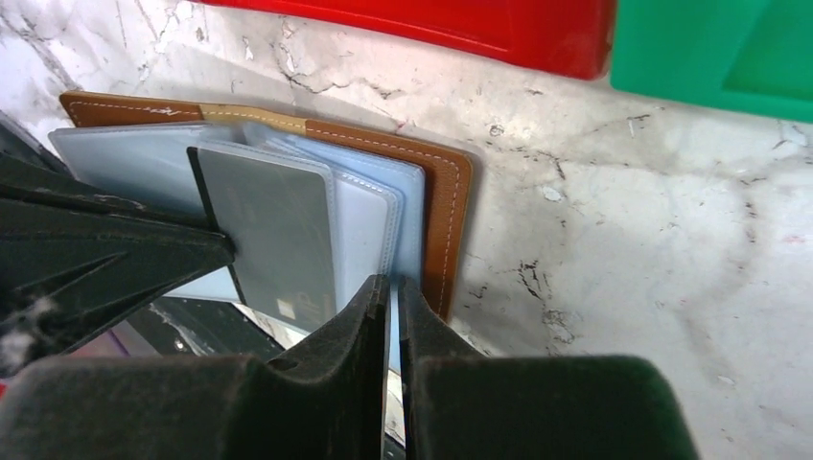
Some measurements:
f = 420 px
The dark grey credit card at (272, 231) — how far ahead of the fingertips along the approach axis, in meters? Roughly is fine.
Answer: About 0.02 meters.
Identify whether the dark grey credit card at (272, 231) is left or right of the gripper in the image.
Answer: Left.
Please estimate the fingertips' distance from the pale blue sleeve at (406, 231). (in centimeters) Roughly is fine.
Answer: About 2 centimeters.
